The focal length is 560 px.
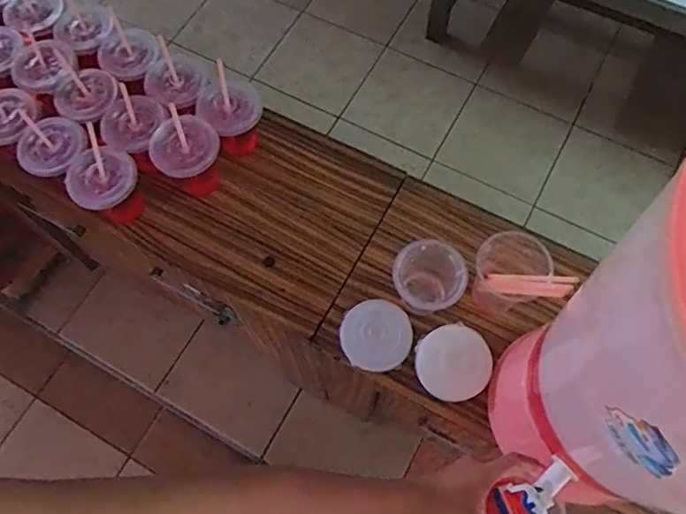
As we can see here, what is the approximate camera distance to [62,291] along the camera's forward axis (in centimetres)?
132.7

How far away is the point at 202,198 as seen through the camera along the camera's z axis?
2.662 ft

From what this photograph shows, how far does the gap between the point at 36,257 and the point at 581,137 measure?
1.454 m

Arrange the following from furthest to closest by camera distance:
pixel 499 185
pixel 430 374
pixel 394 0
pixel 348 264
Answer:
pixel 394 0 → pixel 499 185 → pixel 348 264 → pixel 430 374

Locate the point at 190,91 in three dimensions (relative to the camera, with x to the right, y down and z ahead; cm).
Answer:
(-21.4, -23.2, 77.8)

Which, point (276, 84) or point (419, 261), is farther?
point (276, 84)

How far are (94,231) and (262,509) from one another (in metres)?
1.016

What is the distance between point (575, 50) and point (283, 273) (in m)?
1.335

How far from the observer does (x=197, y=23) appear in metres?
1.595

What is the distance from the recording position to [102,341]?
1317 millimetres

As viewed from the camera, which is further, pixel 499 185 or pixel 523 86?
pixel 523 86

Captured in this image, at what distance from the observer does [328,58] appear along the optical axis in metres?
1.613

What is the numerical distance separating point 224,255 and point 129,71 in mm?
302

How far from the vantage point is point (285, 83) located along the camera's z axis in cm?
156.6

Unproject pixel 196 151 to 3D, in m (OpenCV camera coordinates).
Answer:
(-0.195, -0.141, 0.739)

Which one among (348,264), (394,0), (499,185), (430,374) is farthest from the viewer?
(394,0)

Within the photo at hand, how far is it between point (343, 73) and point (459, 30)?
35.8 cm

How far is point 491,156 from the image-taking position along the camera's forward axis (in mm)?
1503

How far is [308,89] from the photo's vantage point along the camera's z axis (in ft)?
5.140

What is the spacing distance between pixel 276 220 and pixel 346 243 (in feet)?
0.359

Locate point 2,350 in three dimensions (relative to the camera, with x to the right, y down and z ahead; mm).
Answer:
(-864, 237, 1408)

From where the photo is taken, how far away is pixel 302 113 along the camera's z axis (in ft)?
5.043

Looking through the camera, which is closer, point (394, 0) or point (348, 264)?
point (348, 264)
